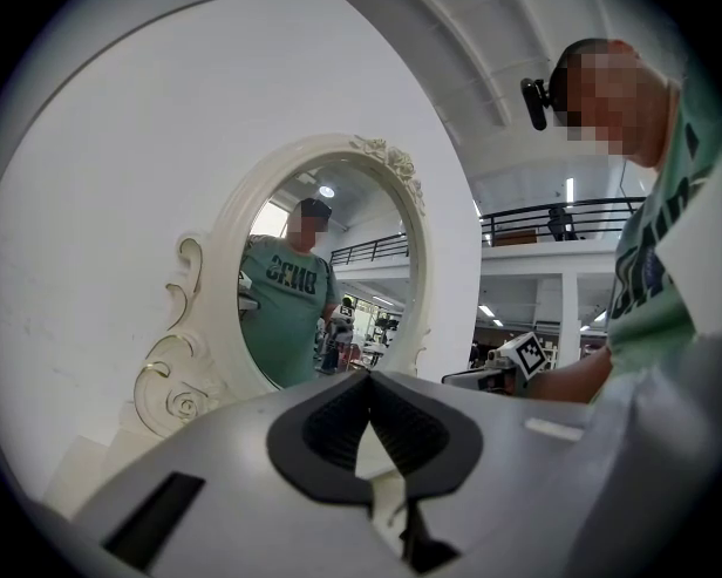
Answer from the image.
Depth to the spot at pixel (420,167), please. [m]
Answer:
0.529m.
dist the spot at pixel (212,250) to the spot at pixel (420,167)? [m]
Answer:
0.648m.
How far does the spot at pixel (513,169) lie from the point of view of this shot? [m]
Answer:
3.206m.
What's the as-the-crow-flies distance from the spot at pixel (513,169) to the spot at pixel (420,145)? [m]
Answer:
5.314m.
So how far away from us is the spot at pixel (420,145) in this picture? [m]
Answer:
0.548m.
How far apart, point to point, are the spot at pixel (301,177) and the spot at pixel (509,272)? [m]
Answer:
3.278m.
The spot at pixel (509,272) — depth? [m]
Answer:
2.378m.
